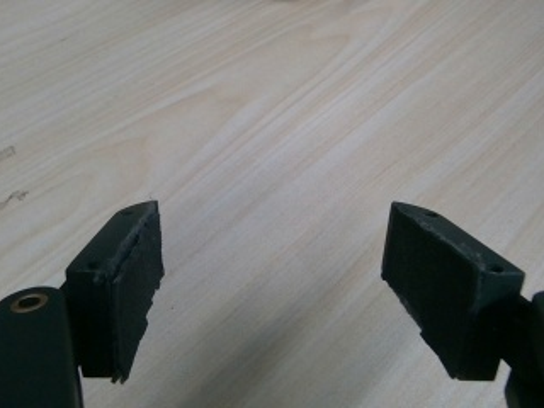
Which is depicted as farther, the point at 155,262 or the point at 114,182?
the point at 114,182

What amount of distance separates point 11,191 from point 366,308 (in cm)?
16.0

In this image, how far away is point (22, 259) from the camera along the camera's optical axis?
141mm

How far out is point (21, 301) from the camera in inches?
2.56

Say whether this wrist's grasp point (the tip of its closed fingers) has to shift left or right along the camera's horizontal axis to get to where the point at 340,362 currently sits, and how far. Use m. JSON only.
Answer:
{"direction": "right", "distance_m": 0.024}

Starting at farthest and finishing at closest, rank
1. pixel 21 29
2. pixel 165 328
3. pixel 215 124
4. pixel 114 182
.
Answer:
pixel 21 29
pixel 215 124
pixel 114 182
pixel 165 328

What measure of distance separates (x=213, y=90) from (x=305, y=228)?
90 millimetres

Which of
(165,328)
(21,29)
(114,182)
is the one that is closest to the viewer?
(165,328)

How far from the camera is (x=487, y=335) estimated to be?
7.3cm

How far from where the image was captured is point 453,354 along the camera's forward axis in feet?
0.25

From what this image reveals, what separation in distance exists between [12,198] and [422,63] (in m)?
0.22

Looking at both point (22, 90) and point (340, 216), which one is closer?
point (340, 216)

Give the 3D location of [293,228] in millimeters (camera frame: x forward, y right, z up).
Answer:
(158, 9, -10)

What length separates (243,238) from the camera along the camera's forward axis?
6.07 inches

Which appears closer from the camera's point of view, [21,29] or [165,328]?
[165,328]

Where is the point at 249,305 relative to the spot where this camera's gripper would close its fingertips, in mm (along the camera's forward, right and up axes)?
(28, -9, -31)

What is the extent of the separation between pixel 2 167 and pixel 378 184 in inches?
6.84

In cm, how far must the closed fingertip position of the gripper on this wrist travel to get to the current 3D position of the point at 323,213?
5.4

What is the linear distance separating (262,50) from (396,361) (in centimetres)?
16.9

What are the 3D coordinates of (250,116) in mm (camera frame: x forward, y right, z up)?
(186, -11, 44)

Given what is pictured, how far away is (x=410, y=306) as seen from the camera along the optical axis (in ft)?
0.30

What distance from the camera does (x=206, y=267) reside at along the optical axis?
147mm

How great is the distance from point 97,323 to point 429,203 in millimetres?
147

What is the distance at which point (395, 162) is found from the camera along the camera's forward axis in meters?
0.18

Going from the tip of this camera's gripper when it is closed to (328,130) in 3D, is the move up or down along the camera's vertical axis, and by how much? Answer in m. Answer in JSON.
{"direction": "up", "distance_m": 0.044}

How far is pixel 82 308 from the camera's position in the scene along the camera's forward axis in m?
0.07

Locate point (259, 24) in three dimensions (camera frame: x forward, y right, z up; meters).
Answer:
(0.220, -0.008, 0.107)
